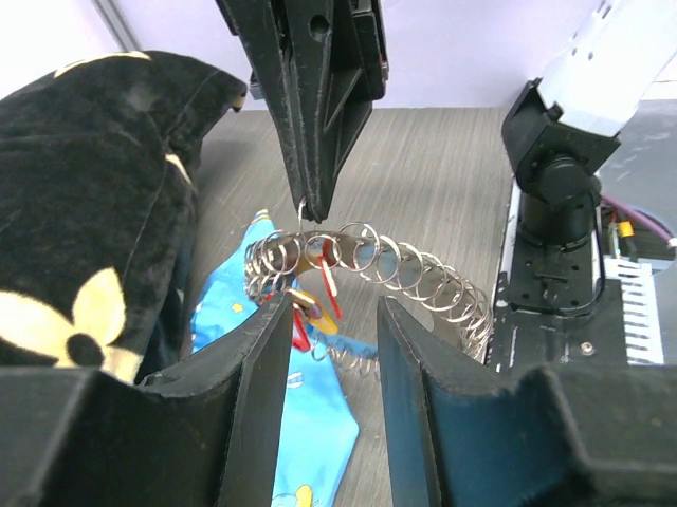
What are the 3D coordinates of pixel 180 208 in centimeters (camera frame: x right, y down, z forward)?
(-16.4, -4.8, 42.9)

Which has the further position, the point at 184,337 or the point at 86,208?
the point at 184,337

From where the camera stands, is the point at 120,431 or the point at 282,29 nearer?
the point at 120,431

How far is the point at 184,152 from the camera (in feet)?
1.669

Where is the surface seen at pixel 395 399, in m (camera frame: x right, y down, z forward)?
(0.013, 0.034, 0.098)

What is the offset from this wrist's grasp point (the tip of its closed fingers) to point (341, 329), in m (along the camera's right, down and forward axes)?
(0.005, 0.056, 0.262)

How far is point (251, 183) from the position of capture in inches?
24.11

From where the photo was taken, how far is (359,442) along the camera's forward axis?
33.7 centimetres

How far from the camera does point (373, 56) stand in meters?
0.205

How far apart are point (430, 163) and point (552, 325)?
0.896 feet

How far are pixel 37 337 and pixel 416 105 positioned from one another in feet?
2.059

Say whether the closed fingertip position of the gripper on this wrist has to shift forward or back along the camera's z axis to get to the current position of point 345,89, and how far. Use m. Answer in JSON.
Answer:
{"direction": "forward", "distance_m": 0.053}

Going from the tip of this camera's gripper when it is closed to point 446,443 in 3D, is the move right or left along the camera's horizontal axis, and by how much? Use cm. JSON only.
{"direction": "right", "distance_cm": 1.7}

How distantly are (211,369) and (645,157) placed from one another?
0.555 meters

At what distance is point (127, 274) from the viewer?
1.173 ft

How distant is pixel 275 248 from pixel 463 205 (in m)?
0.327

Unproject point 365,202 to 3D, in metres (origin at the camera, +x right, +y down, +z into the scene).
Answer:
(0.034, -0.067, 0.529)

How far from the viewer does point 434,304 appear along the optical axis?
226 mm

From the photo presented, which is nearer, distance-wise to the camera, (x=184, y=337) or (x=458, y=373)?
(x=458, y=373)

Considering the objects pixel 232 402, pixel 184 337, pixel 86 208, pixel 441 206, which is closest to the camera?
pixel 232 402

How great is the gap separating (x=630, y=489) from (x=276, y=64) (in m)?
0.180

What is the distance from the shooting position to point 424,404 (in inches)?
2.64

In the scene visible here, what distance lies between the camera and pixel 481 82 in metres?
0.649

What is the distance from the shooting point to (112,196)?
38.0 cm

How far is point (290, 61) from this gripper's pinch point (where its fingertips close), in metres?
0.104

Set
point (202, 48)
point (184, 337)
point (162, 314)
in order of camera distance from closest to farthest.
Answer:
1. point (162, 314)
2. point (184, 337)
3. point (202, 48)

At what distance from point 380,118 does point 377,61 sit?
45.8 cm
